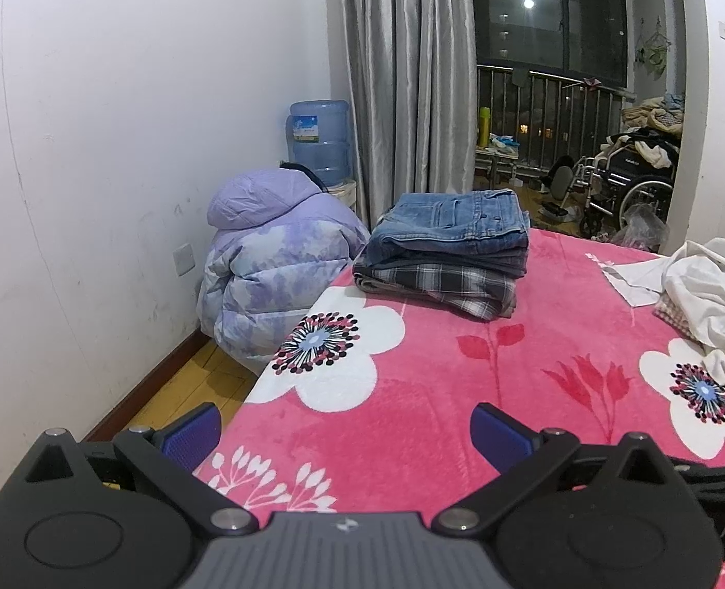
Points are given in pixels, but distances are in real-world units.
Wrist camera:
### Any idea how far point (119, 235) is from point (575, 262)?
approximately 42.4 inches

### Find the distance between point (549, 47) and point (585, 118).
approximately 26.0 inches

### What's the spatial distance between point (280, 83) and point (68, 420)?
approximately 55.4 inches

### Camera distance of point (280, 83)?
approximately 54.3 inches

### Along the viewing direction, how far away is point (36, 298)?
approximately 25.5 inches

### which is nearer, point (575, 262) or point (119, 235)
point (575, 262)

### depth from camera for point (585, 118)
approximately 99.0 inches

### Is it point (68, 420) or point (549, 47) that's farther from the camera?
point (549, 47)

